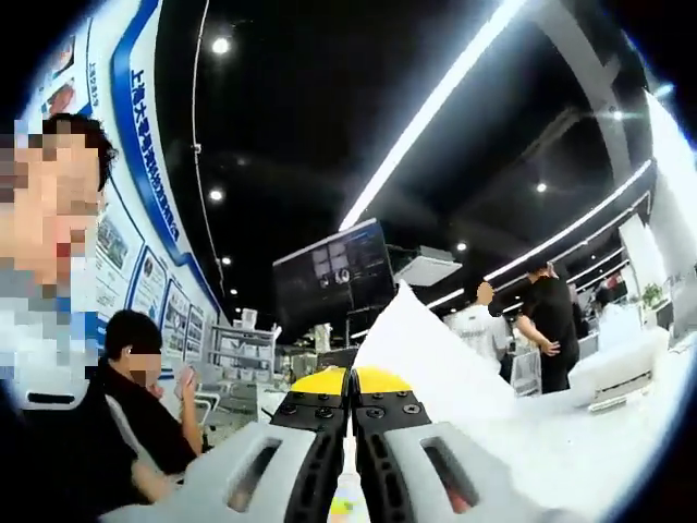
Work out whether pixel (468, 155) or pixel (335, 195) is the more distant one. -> pixel (335, 195)
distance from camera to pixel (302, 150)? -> roughly 2.05 m
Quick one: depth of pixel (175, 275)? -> roughly 2.21 m
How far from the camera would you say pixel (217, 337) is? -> roughly 4.56 m
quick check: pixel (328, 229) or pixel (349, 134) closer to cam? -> pixel (349, 134)
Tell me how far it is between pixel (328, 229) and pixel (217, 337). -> roughly 3.85 m
